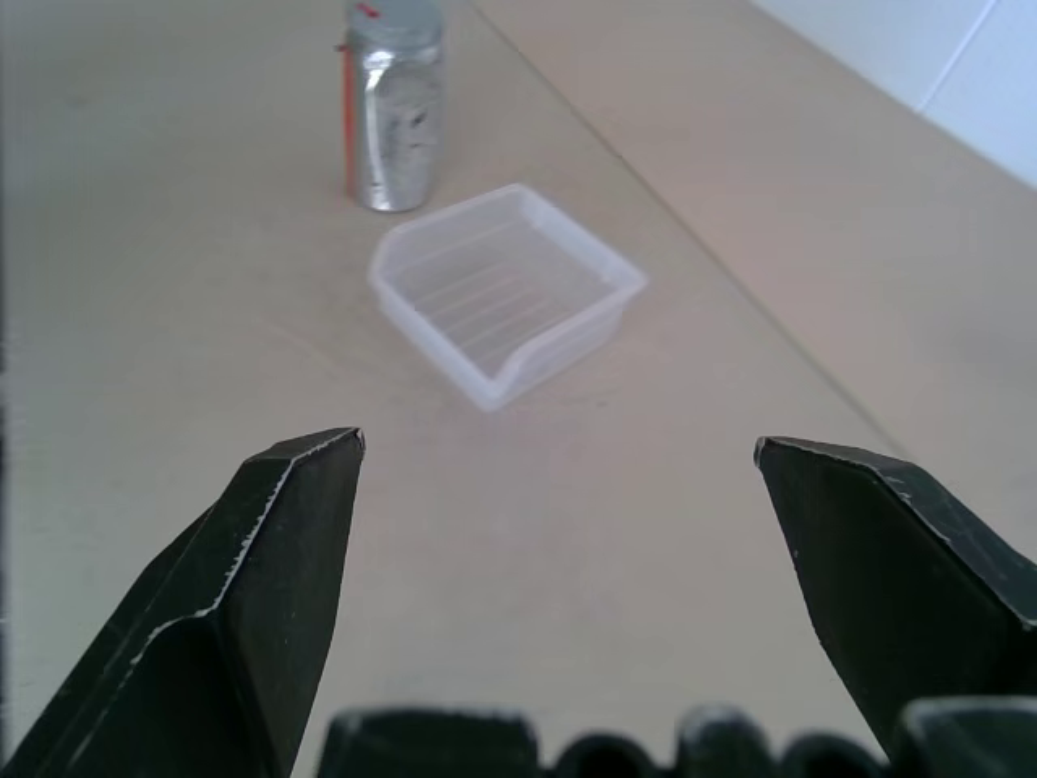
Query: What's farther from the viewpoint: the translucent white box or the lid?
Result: The translucent white box.
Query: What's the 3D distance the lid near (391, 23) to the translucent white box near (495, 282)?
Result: Approximately 6 inches.
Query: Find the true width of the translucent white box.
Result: Approximately 4 inches.
